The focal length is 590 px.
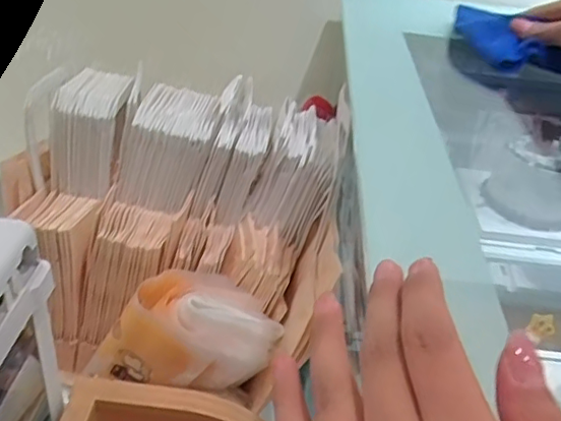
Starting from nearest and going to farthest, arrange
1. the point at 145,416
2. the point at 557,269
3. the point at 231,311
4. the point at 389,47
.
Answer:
1. the point at 145,416
2. the point at 231,311
3. the point at 389,47
4. the point at 557,269

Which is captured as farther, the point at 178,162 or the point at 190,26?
the point at 190,26

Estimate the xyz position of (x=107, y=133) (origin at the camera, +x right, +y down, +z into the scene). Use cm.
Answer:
(-15.0, -6.7, 51.6)

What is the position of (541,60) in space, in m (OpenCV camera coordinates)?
(0.218, -0.125, 0.497)

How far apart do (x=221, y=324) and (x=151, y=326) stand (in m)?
0.052

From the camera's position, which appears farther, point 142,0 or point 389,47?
point 142,0

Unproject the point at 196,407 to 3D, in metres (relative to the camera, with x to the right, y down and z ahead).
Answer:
(-0.054, 0.126, 0.382)

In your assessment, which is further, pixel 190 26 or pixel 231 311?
pixel 190 26

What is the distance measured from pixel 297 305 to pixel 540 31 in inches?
12.10

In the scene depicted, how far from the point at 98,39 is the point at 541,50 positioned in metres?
0.887

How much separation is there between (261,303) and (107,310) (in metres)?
0.147

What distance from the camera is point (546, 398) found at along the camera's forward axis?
0.548 ft

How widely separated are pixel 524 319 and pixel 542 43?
25.10 inches

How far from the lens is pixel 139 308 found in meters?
0.437

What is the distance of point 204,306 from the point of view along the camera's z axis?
45.6cm

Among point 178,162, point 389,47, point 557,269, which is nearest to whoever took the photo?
point 178,162

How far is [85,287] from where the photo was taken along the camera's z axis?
0.531m

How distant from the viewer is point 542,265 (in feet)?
3.154

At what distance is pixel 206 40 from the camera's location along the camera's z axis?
1.020 meters

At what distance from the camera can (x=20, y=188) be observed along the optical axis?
0.523 metres

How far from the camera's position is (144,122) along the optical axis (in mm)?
507

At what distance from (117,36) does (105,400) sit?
0.893m

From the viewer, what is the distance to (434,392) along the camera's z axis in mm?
168
